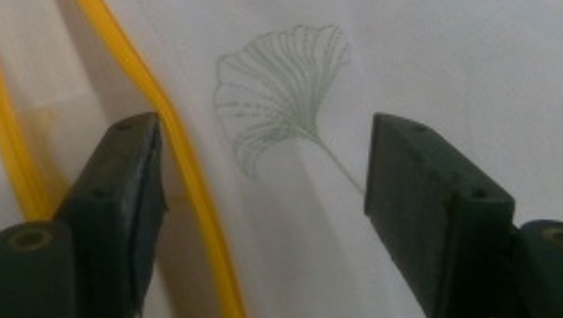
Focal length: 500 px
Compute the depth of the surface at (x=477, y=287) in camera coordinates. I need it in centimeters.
7.7 centimeters.
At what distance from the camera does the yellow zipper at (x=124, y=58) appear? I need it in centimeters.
11.7 centimeters.
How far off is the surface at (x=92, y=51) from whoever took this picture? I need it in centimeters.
11.9 centimeters.
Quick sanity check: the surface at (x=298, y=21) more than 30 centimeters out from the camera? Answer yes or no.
No.
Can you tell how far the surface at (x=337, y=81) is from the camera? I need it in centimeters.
14.7 centimeters.
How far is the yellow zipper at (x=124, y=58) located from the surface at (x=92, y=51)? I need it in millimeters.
9 millimeters.
